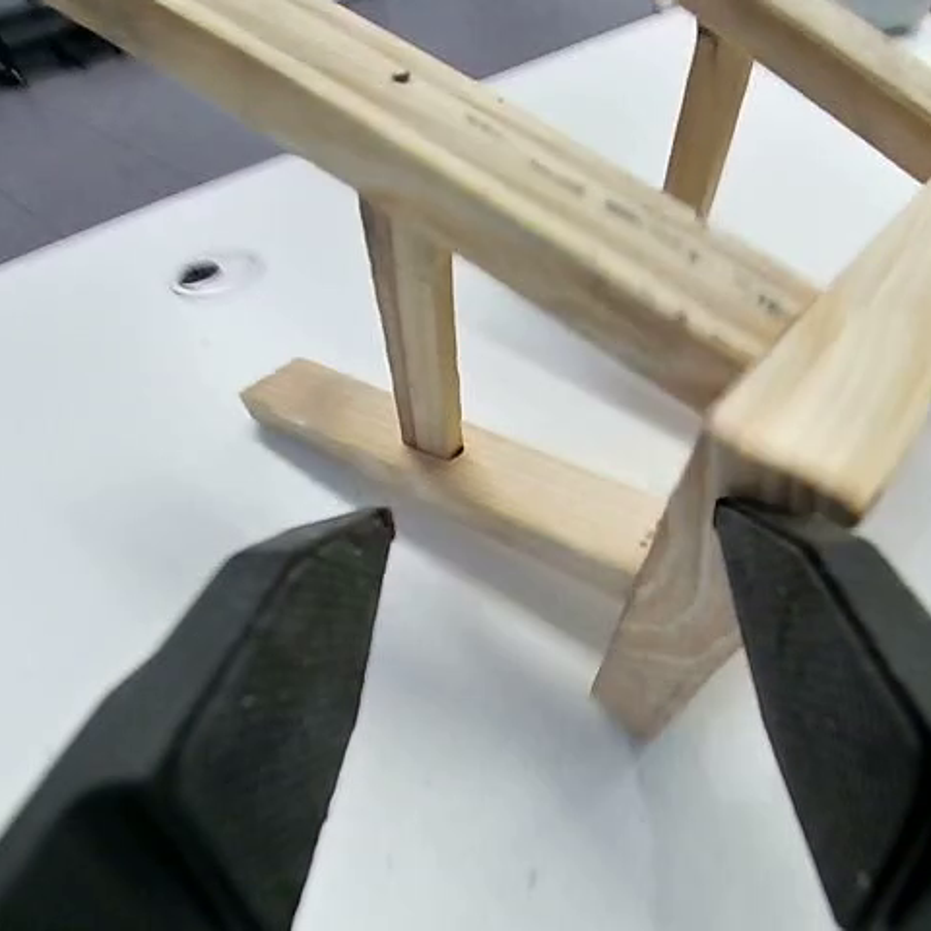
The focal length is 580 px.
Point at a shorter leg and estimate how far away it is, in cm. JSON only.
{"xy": [718, 66], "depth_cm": 25.0}
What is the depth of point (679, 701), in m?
0.147
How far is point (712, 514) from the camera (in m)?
0.098
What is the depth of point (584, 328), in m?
0.128
